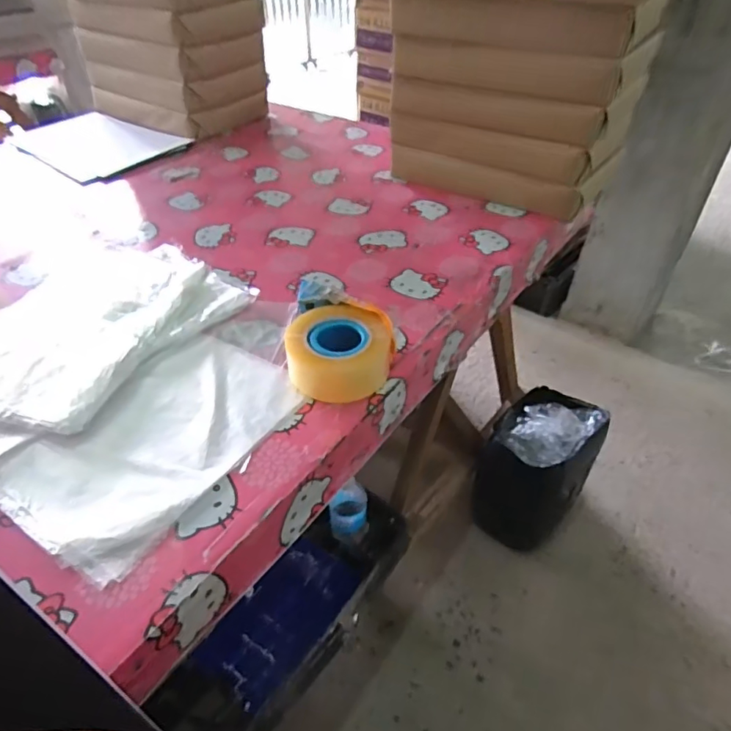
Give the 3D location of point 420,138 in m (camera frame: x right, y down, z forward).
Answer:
(0.103, -0.427, 1.045)

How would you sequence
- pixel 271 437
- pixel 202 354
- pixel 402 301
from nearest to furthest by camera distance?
pixel 271 437 → pixel 202 354 → pixel 402 301

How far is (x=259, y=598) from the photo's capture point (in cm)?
94.9

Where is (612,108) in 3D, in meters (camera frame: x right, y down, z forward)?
(0.442, -0.455, 0.990)

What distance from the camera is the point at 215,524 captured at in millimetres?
496

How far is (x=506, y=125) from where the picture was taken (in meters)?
0.959

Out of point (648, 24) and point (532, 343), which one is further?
point (532, 343)

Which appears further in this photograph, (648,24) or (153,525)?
(648,24)

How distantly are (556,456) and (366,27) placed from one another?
166.2cm

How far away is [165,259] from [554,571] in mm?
1177

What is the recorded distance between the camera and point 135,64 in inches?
54.30

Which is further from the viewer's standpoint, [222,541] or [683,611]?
[683,611]

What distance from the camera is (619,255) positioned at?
1818 mm

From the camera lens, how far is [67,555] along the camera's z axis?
1.521ft

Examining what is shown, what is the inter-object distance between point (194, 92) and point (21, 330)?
770 millimetres

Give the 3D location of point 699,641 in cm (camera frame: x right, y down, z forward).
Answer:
(79.2, 65.8, 118.6)

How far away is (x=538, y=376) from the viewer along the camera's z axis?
1.895m

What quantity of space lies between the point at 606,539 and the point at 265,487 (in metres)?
1.191

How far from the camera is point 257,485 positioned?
530mm

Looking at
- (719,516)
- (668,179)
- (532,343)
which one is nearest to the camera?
(719,516)

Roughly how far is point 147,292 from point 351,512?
22.18 inches

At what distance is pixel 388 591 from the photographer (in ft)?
4.124

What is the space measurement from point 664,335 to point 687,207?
0.593m
